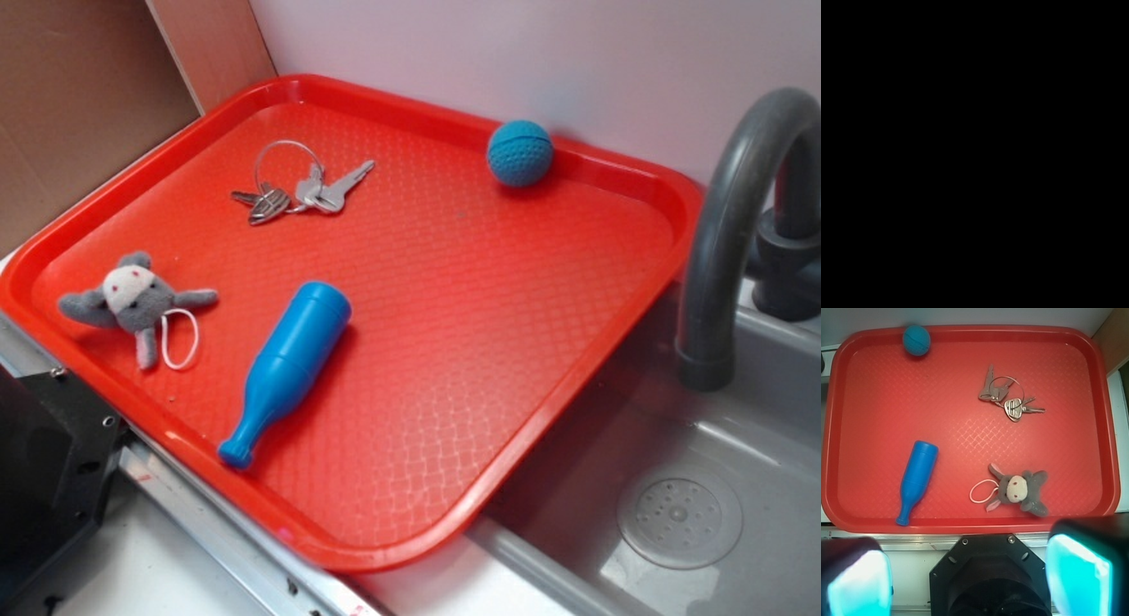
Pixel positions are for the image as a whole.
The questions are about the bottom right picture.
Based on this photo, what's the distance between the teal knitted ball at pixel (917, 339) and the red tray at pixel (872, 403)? 4.5 inches
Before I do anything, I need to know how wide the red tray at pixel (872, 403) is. 16.3 inches
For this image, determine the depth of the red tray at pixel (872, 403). 12.1 inches
